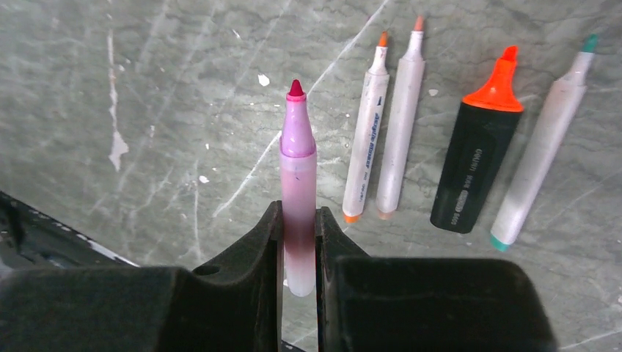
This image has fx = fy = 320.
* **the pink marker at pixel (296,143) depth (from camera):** 12 centimetres
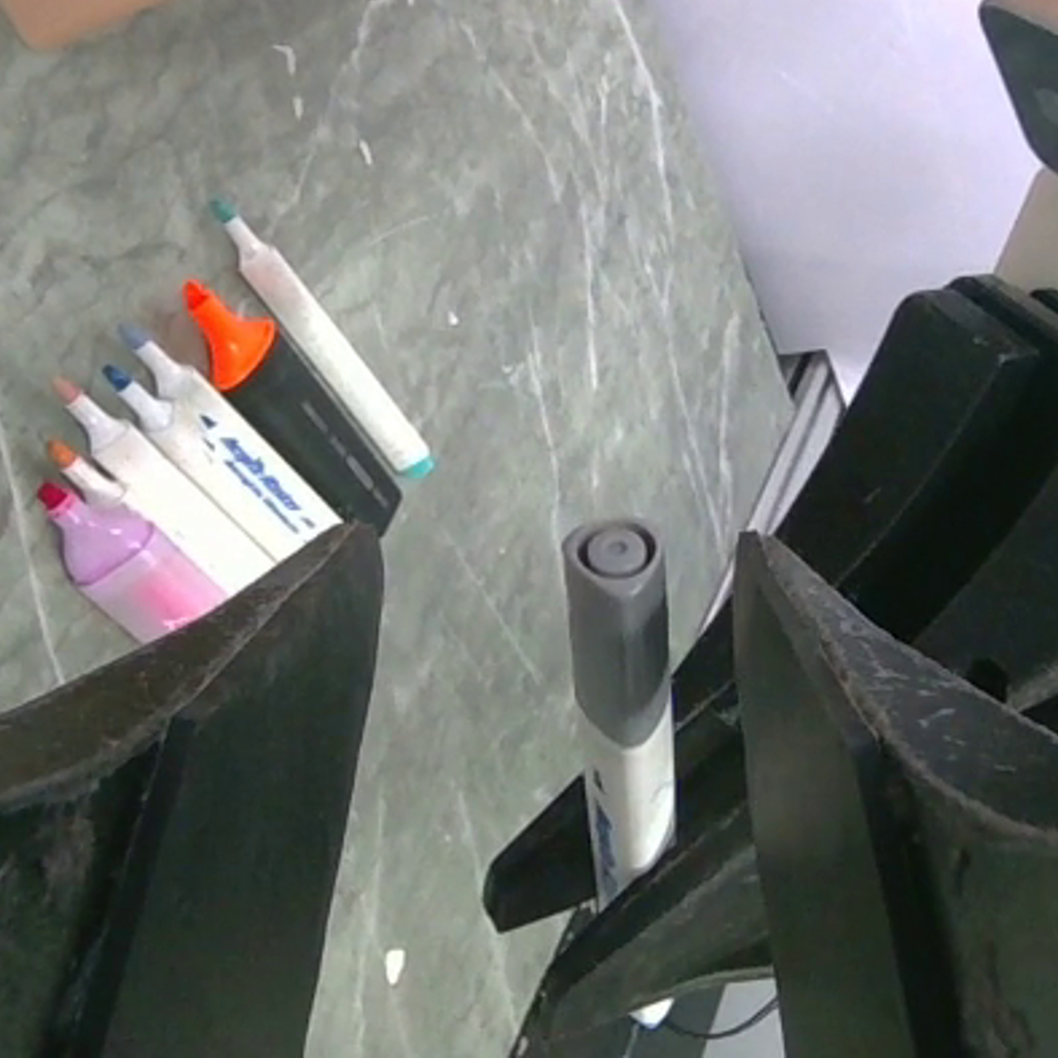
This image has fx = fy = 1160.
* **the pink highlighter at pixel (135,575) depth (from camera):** 28 centimetres
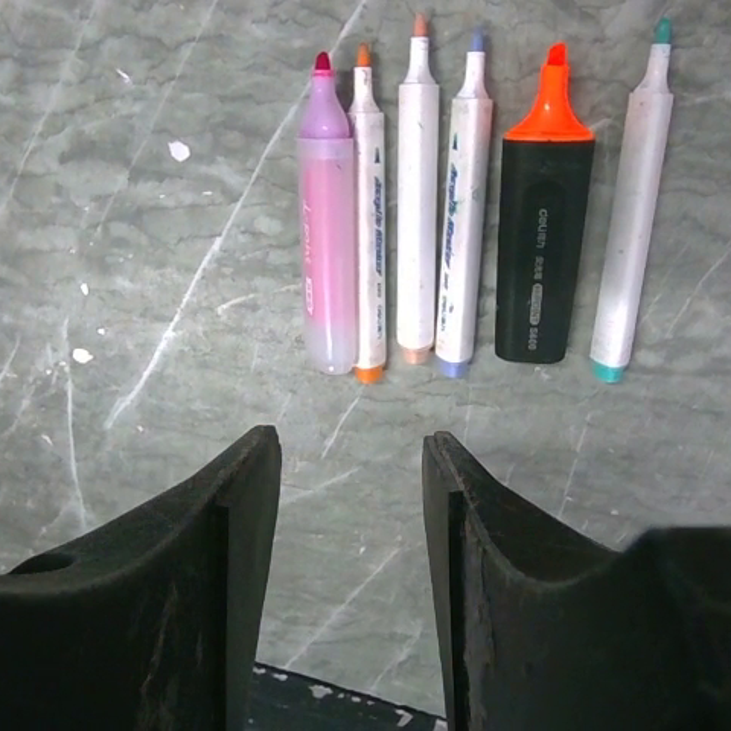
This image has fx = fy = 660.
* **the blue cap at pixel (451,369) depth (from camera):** 23 centimetres
